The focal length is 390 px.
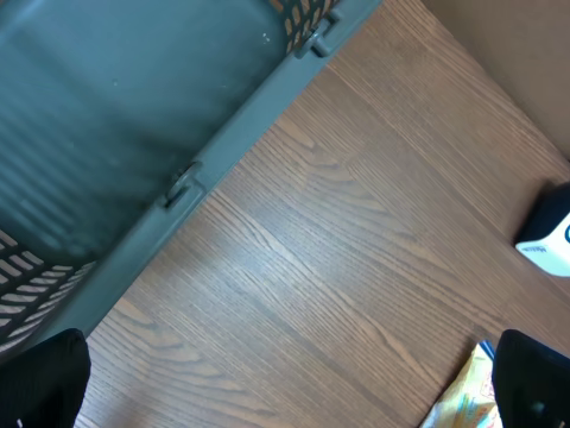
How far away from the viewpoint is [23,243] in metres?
0.374

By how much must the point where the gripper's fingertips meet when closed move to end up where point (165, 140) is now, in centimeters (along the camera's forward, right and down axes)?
(31.8, -12.7, -11.2)

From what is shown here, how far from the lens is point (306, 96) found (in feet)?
1.579

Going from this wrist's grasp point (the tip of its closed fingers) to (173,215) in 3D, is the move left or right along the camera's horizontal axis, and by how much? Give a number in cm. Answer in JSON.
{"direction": "left", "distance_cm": 4.6}

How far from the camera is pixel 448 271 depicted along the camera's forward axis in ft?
1.716

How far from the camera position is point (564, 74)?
473 mm

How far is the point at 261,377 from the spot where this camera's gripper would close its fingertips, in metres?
0.398

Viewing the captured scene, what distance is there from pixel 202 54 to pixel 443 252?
15.51 inches

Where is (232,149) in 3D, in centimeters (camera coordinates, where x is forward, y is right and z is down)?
(17.3, -2.4, -2.9)

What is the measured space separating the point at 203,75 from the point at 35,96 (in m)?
0.171

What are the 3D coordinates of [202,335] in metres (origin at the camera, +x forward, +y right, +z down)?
(0.443, -0.095, 0.140)

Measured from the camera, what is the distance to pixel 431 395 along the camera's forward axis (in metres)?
0.512

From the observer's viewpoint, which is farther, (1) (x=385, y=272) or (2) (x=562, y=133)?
(2) (x=562, y=133)

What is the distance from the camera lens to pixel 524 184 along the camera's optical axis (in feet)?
1.827

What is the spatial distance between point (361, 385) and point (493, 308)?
0.219 m

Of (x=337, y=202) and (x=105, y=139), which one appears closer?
(x=105, y=139)

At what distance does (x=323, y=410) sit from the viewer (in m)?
0.476

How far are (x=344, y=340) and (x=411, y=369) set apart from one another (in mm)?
104

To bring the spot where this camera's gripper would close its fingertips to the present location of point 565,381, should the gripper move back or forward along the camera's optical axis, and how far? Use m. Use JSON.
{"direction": "back", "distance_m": 0.026}

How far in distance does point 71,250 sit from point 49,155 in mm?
99

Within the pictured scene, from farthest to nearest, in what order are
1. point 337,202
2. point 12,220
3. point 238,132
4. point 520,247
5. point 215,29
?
point 520,247, point 337,202, point 215,29, point 12,220, point 238,132

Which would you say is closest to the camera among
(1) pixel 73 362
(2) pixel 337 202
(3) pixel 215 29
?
(1) pixel 73 362

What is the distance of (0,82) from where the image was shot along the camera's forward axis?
0.378 meters

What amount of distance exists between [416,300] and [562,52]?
34.7 centimetres

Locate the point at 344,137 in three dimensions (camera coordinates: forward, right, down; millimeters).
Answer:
(492, 76, -98)

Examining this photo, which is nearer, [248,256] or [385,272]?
[248,256]

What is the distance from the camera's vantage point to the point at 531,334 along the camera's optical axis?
554mm
